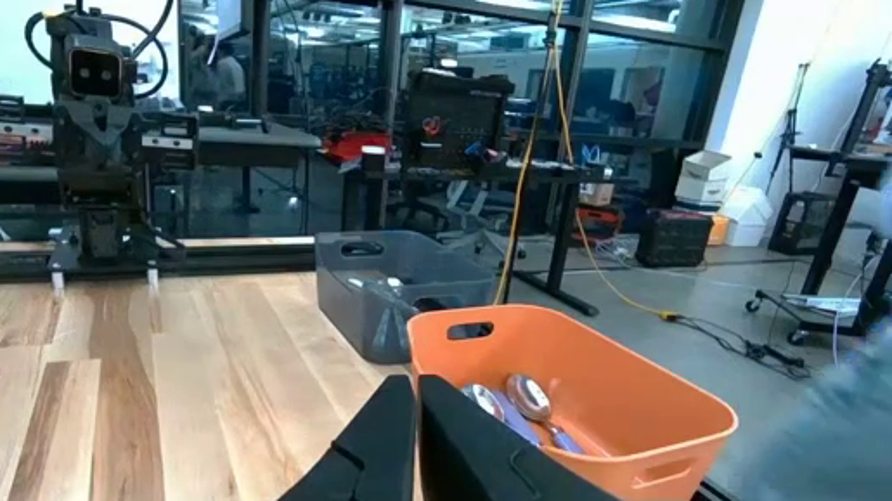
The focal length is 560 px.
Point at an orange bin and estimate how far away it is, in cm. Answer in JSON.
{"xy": [652, 425], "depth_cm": 38.7}
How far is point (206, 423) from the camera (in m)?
0.420
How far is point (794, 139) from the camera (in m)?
4.700
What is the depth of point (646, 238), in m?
4.088
